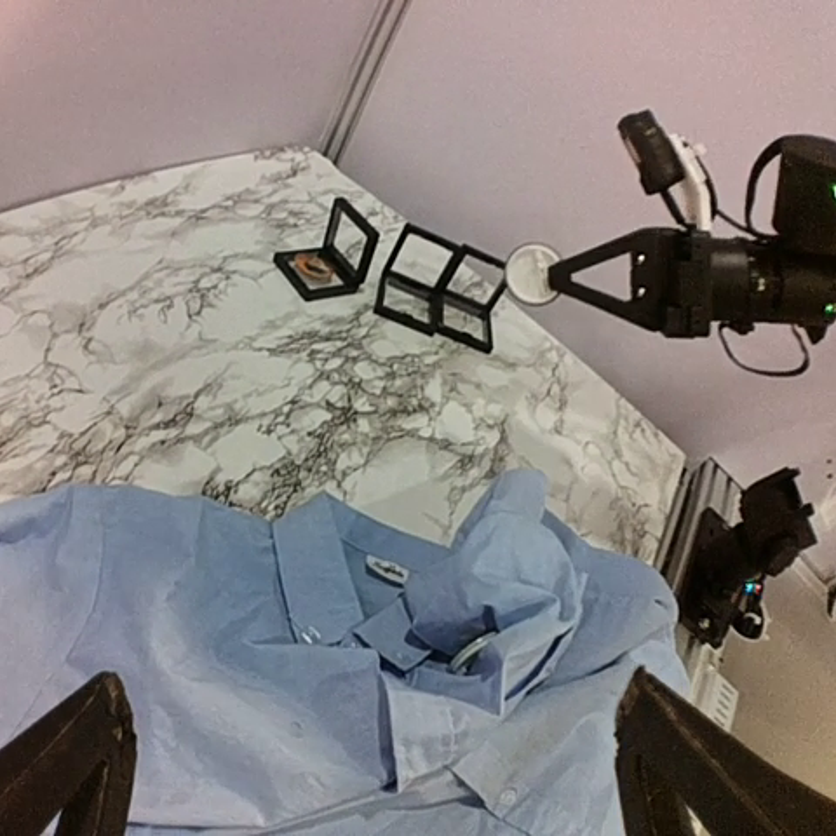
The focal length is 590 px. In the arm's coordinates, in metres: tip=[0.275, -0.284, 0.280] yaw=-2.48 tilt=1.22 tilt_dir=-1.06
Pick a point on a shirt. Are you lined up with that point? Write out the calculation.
Shirt: pixel (281, 652)
Going straight down, the gripper lands at: (198, 801)
Gap right in the image: about 0.036 m
Gap up in the image: about 0.090 m
Image right, in the arm's axes = (cos(yaw), sin(yaw)) = (cos(-2.48), sin(-2.48)) = (-0.789, -0.614)
Image up, in the arm's axes = (-sin(yaw), cos(yaw)) = (0.614, -0.789)
Move = gap right * image right + gap up * image up = 0.036 * (-0.789, -0.614) + 0.090 * (0.614, -0.789) = (0.027, -0.093) m
Target = tip + move = (0.275, -0.284) + (0.027, -0.093) = (0.302, -0.377) m
Length of the move = sqrt(0.027^2 + (-0.093)^2) = 0.097 m
Lined up (within 0.02 m)? 0.097 >= 0.02, so no
